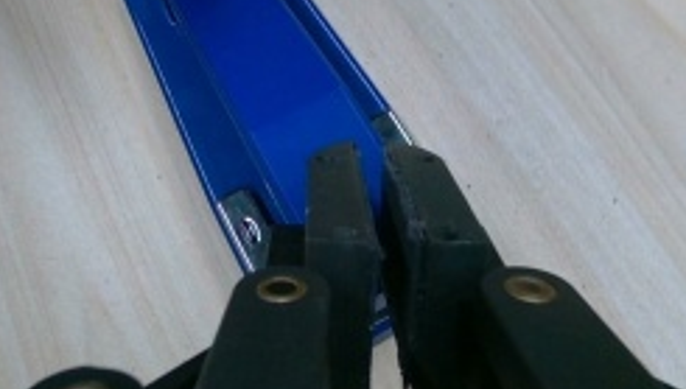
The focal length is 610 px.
**Question:** How far from the camera would you say the spot at x=457, y=18 is? A rough figure will do. Say it as you would aloud.
**Answer:** Nineteen centimetres

**Question:** Any idea how far the spot at x=457, y=18 is from the spot at x=107, y=141? A rough figure will do. Say it as you would aloud.
**Answer:** Eleven centimetres

**Question:** What's the distance to the spot at x=519, y=1 from the camera position? A rough figure will do. Say it as you would aloud.
**Answer:** Nineteen centimetres

**Question:** Which one is deeper in the image, the spot at x=105, y=144 or the spot at x=256, y=292?
**Answer:** The spot at x=105, y=144

**Question:** Distance from camera to the spot at x=107, y=141: does it exceed 10 centimetres? (Y/N)
**Answer:** Y

